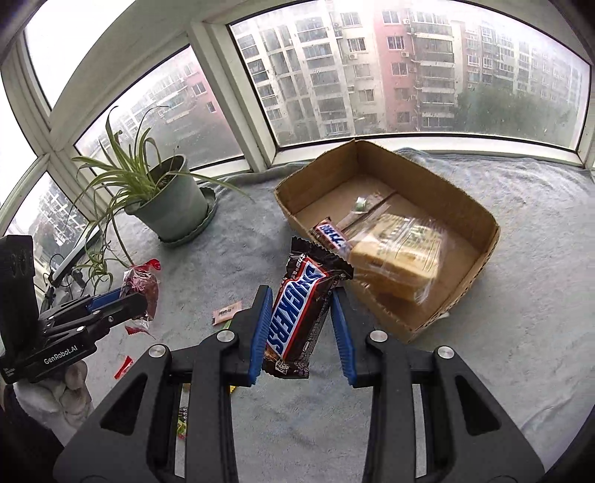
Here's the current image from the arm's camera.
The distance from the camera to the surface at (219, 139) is 452 millimetres.
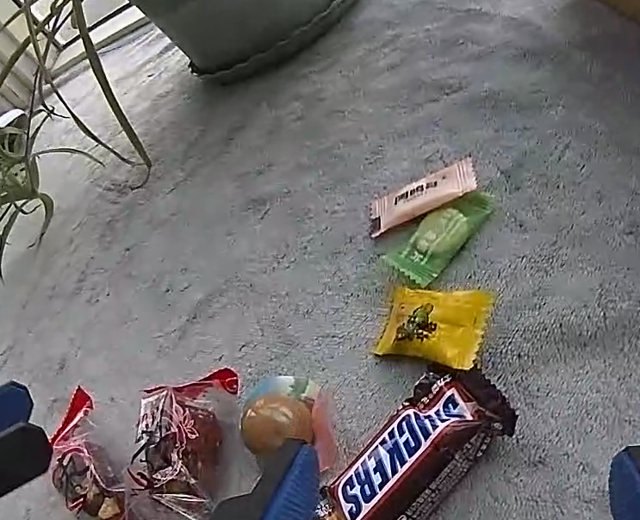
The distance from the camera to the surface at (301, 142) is 286 millimetres.
